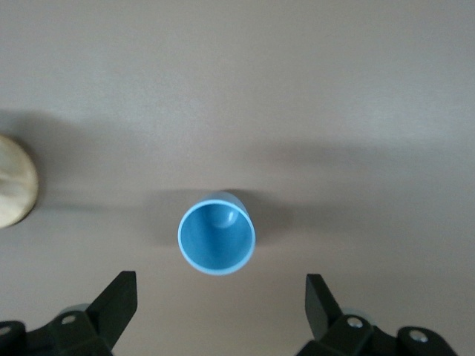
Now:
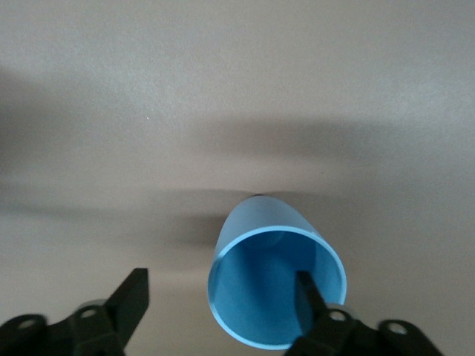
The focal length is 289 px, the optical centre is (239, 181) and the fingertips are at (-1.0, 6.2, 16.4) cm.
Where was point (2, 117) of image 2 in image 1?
[55, 147]
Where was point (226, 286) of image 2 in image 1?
[193, 241]
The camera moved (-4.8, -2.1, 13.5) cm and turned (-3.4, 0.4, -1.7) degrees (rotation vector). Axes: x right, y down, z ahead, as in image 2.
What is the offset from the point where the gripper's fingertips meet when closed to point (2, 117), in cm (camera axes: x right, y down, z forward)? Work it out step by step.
In image 1: (55, 147)
Lens distortion: small
With the camera's turn undone = (55, 147) rotated by (3.4, -0.4, 1.7) degrees = (52, 124)
Disparity in x = 52 − 2 = 50 px
Pixels from centre = 52 − 239 = -187 px
Depth = (focal length × move right − pixels from centre × move ahead) ÷ disparity = (289 × (-4.8) − (-187) × 13.5) ÷ 50 = (-1387.2 − (-2524.5)) ÷ 50 = 1137.3 ÷ 50 = 22.7 cm
Right of the camera ≈ -18.9 cm
Down from the camera ≈ -5.0 cm
Offset = (right, down, depth) − fingertips = (-18.9, -5.0, 22.7) − (-1.0, 6.2, 16.4) = (-17.9, -11.2, 6.3) cm
Would closing now pinch that exact spot? no
